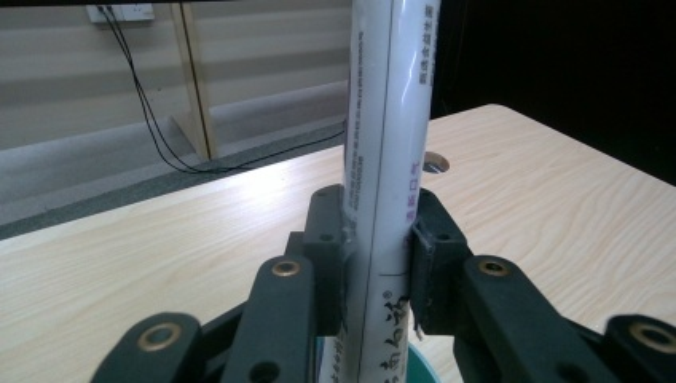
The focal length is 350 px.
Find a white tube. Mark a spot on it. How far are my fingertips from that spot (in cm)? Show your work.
Where the fingertips would meet: at (367, 214), depth ≈ 11.4 cm
White tube: at (393, 23), depth ≈ 7.2 cm
Ahead = object depth − fingertip depth = 7.2 − 11.4 = -4.2 cm
Right of the fingertips ≈ 0.2 cm
Down from the fingertips ≈ -4.3 cm
Distance = √(ahead² + right² + down²) = √((-4.2)² + 0.2² + (-4.3)²) = 6.0 cm
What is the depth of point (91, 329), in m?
0.24
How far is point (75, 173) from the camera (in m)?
1.37
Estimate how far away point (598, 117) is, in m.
0.87
